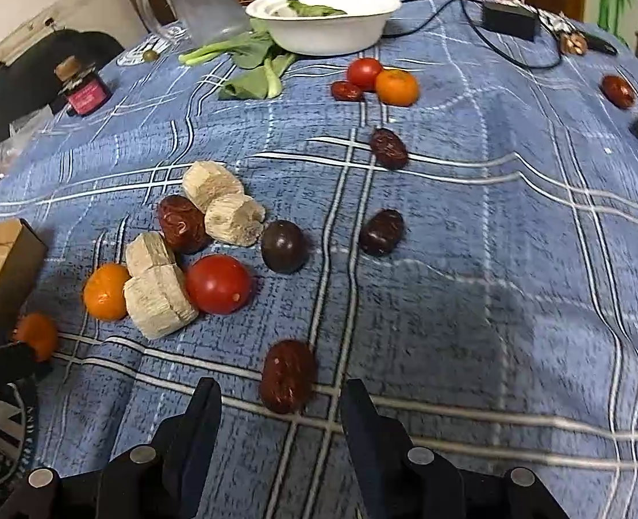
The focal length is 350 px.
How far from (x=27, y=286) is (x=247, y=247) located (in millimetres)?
199

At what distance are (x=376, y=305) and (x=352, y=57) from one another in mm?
257

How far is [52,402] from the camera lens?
6.25 inches

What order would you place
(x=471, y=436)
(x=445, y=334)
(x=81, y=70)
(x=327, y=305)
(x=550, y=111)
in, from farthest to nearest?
(x=81, y=70)
(x=550, y=111)
(x=327, y=305)
(x=445, y=334)
(x=471, y=436)

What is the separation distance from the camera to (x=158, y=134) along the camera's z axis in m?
0.282

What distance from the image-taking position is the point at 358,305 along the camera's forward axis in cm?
16.4

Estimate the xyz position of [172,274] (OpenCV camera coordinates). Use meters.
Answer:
(-0.071, 0.007, 0.161)

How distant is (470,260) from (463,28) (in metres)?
0.335

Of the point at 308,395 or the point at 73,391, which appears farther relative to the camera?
the point at 73,391

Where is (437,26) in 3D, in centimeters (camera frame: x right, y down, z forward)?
(14.5, -27.4, 33.3)

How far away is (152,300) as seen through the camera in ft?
0.502

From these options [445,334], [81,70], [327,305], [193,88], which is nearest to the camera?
[445,334]

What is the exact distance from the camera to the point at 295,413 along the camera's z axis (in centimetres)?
14.1

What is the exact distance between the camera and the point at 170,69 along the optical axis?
1.286 feet

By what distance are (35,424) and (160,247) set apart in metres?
0.146

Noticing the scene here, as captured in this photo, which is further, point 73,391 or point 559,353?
point 73,391

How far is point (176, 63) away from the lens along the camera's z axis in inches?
15.87

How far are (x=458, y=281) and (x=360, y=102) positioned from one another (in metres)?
0.163

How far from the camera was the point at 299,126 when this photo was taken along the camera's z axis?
25.1 cm

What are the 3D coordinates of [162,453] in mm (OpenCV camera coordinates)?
(-37, 46, 69)

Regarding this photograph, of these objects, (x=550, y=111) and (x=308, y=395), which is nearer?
(x=308, y=395)

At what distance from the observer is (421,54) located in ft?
0.963
